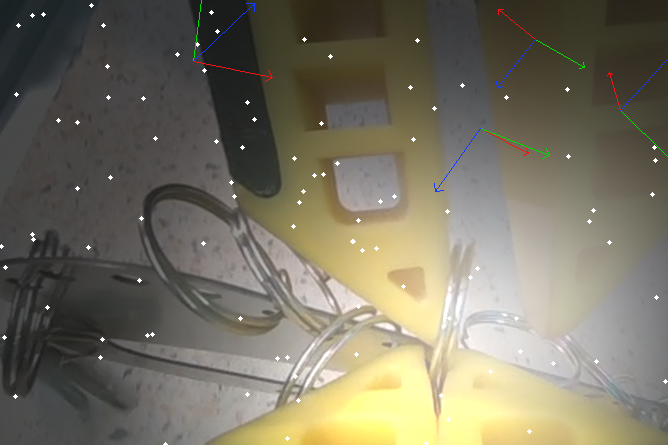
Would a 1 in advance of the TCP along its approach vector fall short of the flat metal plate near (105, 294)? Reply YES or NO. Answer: YES.
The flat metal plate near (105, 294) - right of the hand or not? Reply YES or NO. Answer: NO.
